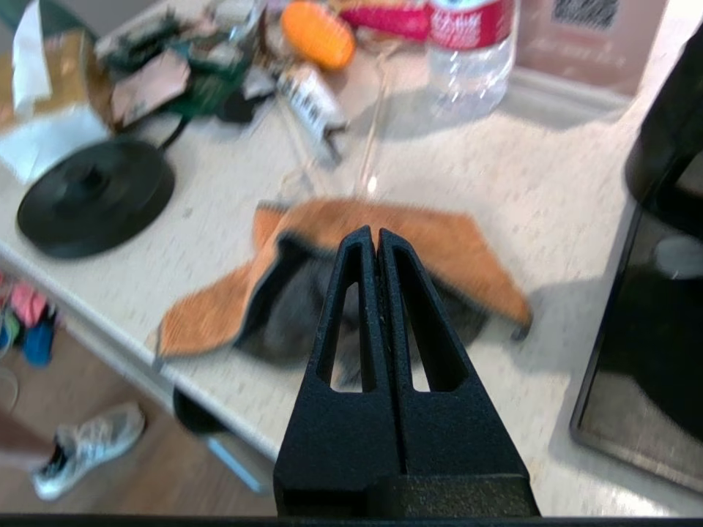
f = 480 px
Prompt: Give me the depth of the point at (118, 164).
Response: It's about 39.5 cm away.

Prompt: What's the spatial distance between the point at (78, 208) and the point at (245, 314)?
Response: My estimate is 19.7 cm.

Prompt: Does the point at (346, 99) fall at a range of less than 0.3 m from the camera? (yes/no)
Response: no

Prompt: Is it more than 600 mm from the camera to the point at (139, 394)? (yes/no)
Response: yes

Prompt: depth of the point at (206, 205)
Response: Maybe 37.7 cm.

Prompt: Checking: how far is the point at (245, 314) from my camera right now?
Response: 27.9 cm or so.

